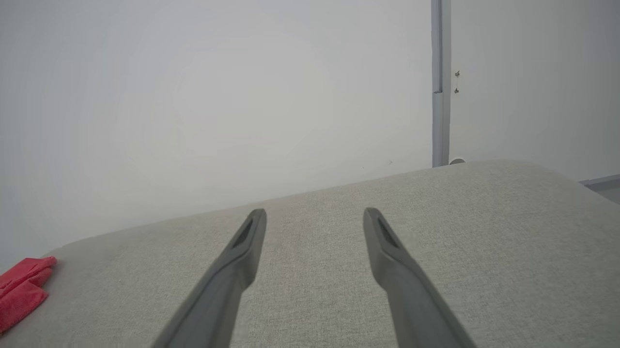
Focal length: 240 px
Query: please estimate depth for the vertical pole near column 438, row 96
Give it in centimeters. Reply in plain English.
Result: The vertical pole near column 438, row 96 has a depth from the camera of 58.1 centimeters.
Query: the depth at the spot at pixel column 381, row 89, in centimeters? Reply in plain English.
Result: The z-distance from the camera to the spot at pixel column 381, row 89 is 53.3 centimeters.
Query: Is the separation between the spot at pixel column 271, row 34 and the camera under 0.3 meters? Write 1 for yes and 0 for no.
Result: 0
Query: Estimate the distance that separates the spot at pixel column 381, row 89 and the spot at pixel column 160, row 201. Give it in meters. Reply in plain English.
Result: The segment joining the spot at pixel column 381, row 89 and the spot at pixel column 160, row 201 has a length of 0.636 meters.
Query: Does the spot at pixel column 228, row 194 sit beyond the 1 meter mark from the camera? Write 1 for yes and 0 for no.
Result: 0
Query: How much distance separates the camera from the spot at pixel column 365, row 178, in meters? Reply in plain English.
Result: Looking through the camera, the spot at pixel column 365, row 178 is about 0.621 meters away.
